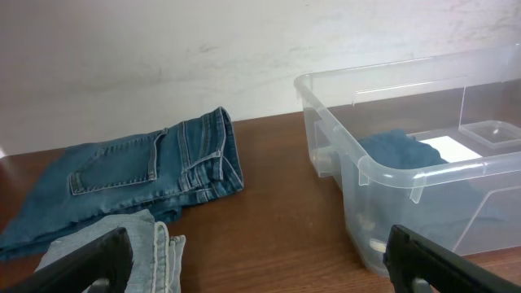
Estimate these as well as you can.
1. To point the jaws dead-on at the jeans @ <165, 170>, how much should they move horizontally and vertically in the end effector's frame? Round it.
0.15 m left; 0.14 m down
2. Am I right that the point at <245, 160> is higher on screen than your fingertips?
yes
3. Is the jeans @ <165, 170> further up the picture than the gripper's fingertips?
yes
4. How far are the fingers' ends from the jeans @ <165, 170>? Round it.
0.35 m
